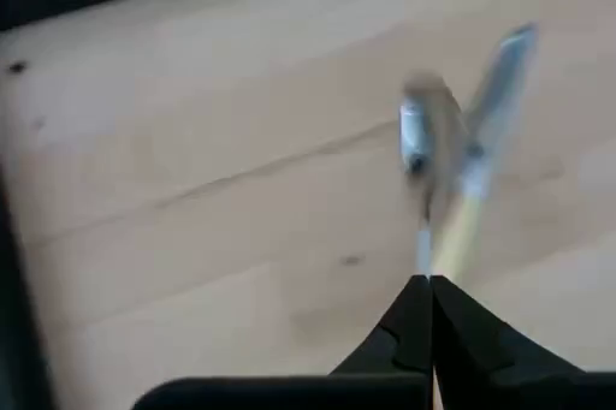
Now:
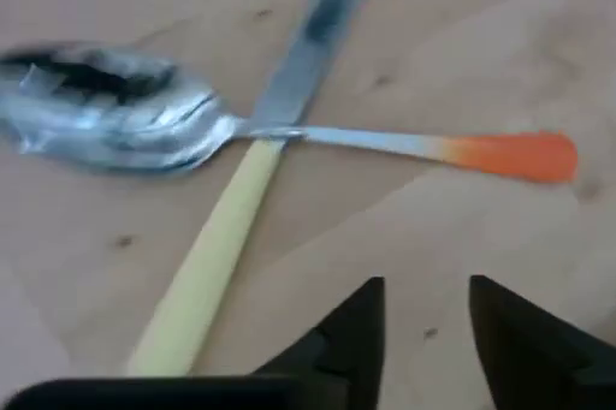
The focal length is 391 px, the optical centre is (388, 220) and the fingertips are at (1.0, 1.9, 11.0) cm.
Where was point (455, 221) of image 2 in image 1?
[590, 292]
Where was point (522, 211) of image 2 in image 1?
out of view
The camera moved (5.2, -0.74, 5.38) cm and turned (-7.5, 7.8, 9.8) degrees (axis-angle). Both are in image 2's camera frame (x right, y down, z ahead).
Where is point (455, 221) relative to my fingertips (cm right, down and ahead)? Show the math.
Same point in image 1: (590, 292)
Lens distortion: small
Without the rotation = (590, 292) rotated by (7.5, -7.8, -9.8) degrees = (530, 209)
Disparity in x = 530 − 455 = 75 px
Pixels from centre = 530 − 388 = 142 px
Depth = (focal length × move right − pixels from centre × move ahead) ÷ disparity = (391 × 5.2 − 142 × 5.38) ÷ 75 = (2033.2 − 763.96) ÷ 75 = 1269.24 ÷ 75 = 16.9 cm
Right of the camera = (x − centre x) × depth ÷ focal length = (455 − 388) × 16.9 ÷ 391 = 2.9 cm
Down from the camera = (y − centre y) × depth ÷ focal length = (221 − 220) × 16.9 ÷ 391 = 0.0 cm
Offset = (right, down, depth) − fingertips = (2.9, 0.0, 16.9) − (1.0, 1.9, 11.0) = (1.9, -1.9, 5.9) cm
Between the fingers? no
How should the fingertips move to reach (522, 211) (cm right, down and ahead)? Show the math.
Same point in image 1: out of view, so can't triangulate
Depth ≈ 16.9 cm
Right of the camera = (x − centre x) × depth ÷ focal length = (522 − 388) × 16.9 ÷ 391 = 5.8 cm
Down from the camera = (y − centre y) × depth ÷ focal length = (211 − 220) × 16.9 ÷ 391 = -0.4 cm
Offset = (right, down, depth) − fingertips = (5.8, -0.4, 16.9) − (1.0, 1.9, 11.0) = (4.8, -2.3, 5.9) cm
Between the fingers? no
